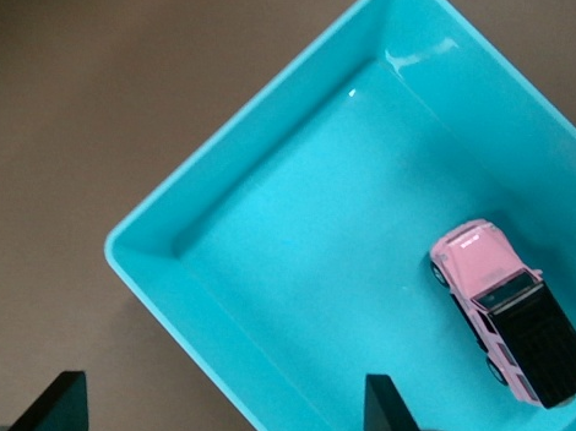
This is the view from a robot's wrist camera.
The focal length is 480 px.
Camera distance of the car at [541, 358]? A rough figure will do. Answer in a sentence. In camera coordinates, the car at [541, 358] has a depth of 12 inches.
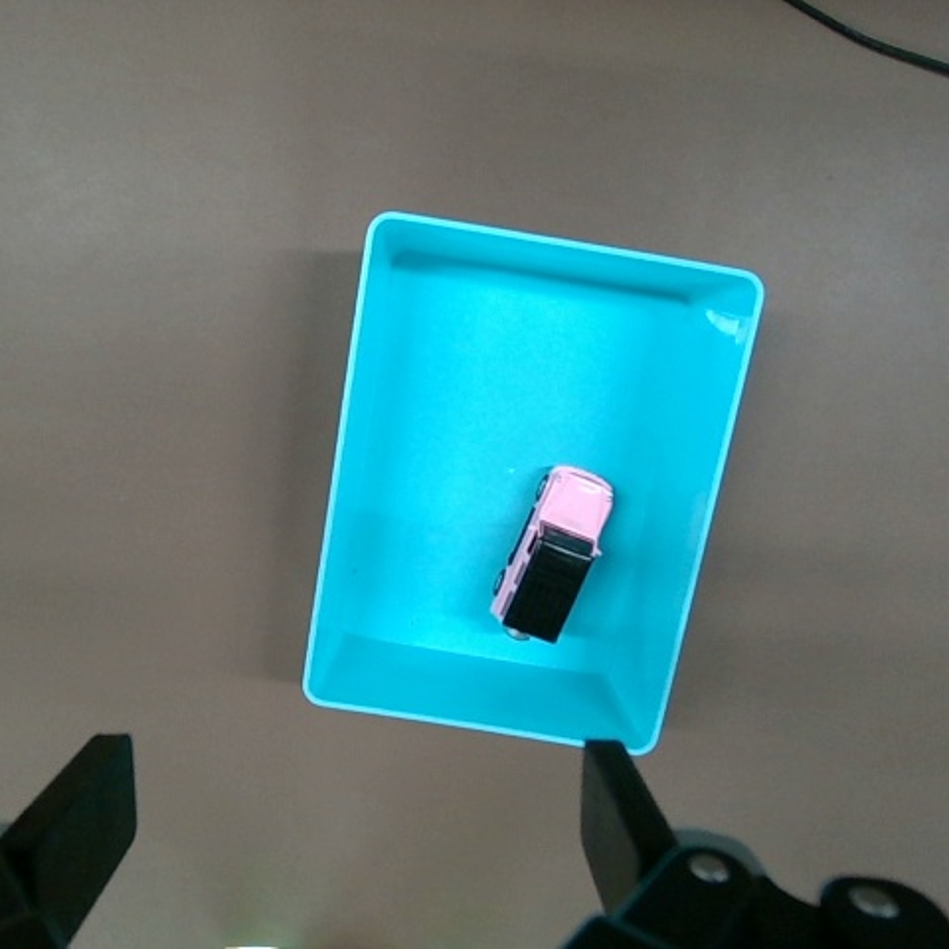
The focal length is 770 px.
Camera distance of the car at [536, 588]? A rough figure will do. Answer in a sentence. In camera coordinates, the car at [536, 588] has a depth of 21 inches.
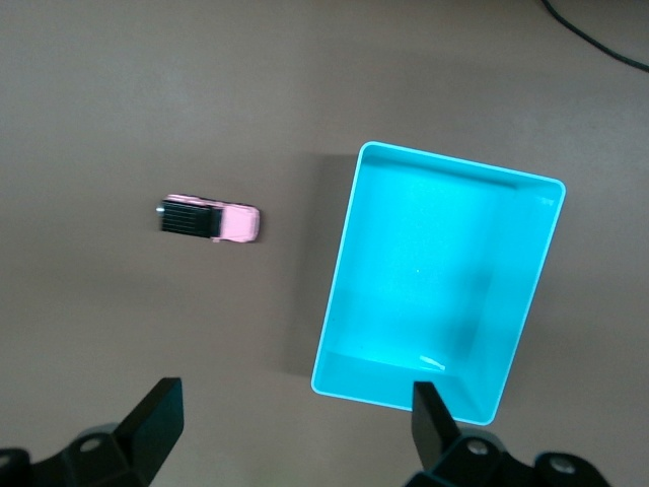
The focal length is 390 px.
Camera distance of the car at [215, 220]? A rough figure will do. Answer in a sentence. In camera coordinates, the car at [215, 220] has a depth of 22 inches.
